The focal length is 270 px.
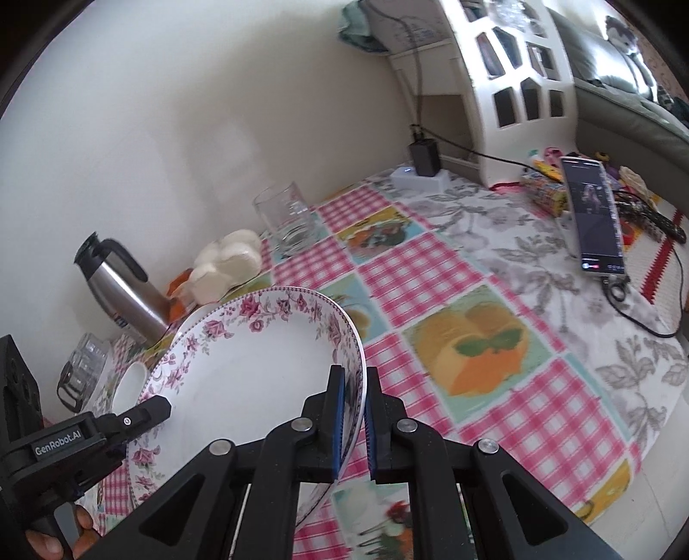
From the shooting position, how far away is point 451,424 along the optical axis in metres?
0.195

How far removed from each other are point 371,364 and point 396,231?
0.722 ft

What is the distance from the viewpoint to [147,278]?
40.8 cm

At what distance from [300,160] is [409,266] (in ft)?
1.346

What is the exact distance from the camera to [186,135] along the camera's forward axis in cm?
41.6

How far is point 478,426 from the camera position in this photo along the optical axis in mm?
185

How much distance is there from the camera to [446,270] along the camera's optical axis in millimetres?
309

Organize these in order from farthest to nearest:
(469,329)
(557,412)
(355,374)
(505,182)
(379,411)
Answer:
(505,182), (469,329), (557,412), (355,374), (379,411)

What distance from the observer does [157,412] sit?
0.138m

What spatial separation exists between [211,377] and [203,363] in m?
0.014

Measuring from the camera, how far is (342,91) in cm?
47.2

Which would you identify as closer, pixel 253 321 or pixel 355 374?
pixel 355 374

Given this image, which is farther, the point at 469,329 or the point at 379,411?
the point at 469,329

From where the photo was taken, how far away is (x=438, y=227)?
1.217ft

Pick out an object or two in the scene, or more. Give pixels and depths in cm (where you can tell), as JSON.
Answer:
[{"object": "phone", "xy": [592, 216]}, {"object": "flower plate", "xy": [241, 366], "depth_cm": 18.0}]

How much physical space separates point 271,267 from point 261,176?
0.253 m

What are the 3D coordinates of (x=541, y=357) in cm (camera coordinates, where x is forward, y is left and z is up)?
(19.7, -18.0, -5.0)

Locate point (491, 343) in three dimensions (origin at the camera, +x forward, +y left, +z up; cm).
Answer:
(22.9, -13.8, -3.8)
